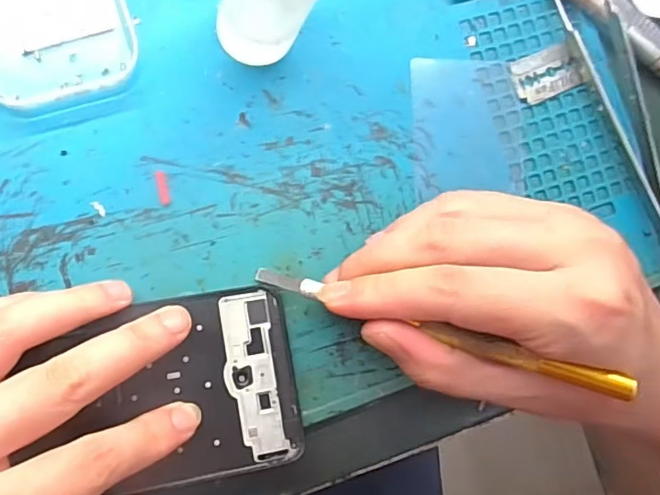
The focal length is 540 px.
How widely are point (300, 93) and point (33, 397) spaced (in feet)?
0.537

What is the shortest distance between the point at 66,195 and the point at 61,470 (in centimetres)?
10.6

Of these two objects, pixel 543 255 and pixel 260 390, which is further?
pixel 260 390

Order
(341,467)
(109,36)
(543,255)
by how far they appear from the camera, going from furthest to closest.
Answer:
(341,467), (109,36), (543,255)

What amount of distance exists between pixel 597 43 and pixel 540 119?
1.96 inches

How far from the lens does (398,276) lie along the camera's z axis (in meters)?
0.197

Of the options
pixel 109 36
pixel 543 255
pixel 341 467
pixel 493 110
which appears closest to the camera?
pixel 543 255

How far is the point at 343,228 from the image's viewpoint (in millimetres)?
242

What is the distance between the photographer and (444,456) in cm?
116.6

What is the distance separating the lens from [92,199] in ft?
0.686

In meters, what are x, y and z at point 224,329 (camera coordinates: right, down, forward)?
(-0.044, 0.034, 0.218)

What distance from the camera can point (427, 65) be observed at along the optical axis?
0.260 metres

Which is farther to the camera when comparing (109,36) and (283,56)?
(283,56)

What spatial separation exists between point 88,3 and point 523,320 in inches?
8.11

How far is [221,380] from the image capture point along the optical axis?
215 mm

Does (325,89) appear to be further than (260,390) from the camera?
Yes

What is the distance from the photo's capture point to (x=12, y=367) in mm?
168

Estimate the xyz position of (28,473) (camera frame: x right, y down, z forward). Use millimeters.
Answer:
(-92, 69, 152)

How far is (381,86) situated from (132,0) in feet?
0.381

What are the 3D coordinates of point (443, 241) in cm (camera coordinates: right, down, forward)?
(3.8, -0.2, 19.7)

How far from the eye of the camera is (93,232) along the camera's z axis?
0.209 m

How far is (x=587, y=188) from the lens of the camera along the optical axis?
11.10 inches

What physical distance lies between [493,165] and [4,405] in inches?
8.89
